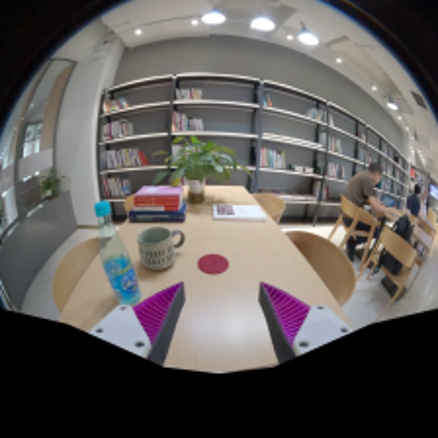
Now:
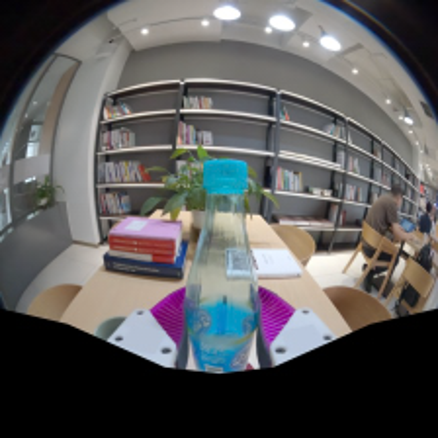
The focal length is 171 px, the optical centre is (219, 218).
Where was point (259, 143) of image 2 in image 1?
[244, 127]
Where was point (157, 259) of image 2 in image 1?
[167, 208]
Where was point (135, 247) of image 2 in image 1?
[153, 202]
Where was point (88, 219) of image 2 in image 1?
[93, 204]
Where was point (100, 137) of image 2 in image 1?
[101, 129]
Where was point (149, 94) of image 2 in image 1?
[144, 88]
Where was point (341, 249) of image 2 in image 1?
[326, 222]
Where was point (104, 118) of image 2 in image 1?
[104, 111]
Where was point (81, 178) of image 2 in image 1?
[84, 167]
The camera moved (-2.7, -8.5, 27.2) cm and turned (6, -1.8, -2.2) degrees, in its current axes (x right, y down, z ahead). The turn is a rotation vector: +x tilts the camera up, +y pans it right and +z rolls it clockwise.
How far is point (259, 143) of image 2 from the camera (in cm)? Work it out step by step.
Match in image 1: (244, 127)
Lens distortion: too large to triangulate
Estimated depth ≈ 191.8 cm
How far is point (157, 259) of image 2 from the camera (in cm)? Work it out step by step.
Match in image 1: (167, 208)
Lens distortion: too large to triangulate
Estimated depth ≈ 43.0 cm
